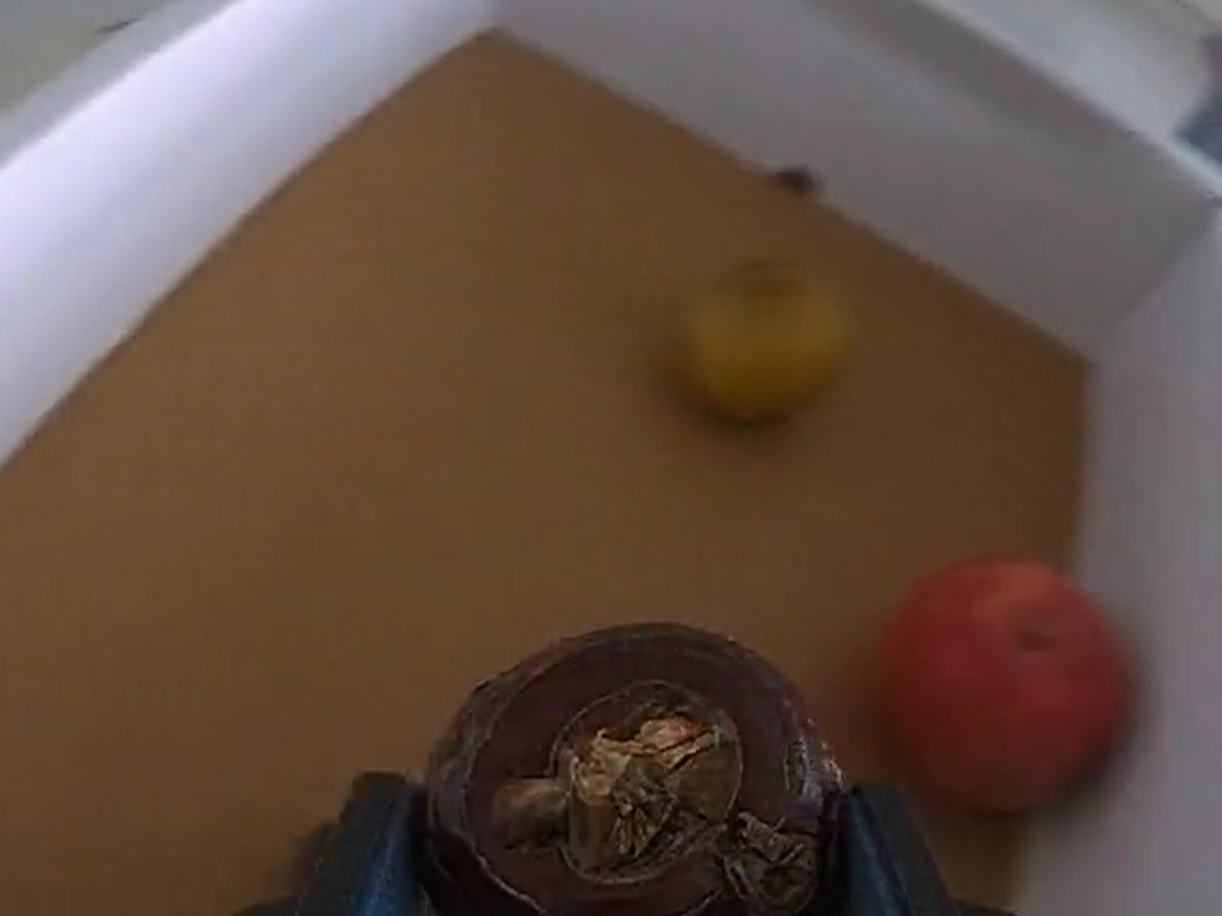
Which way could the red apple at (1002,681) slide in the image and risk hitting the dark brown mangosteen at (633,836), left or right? left
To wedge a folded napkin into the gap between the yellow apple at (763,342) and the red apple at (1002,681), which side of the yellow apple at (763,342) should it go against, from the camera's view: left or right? right
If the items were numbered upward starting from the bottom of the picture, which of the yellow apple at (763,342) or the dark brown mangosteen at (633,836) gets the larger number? the yellow apple
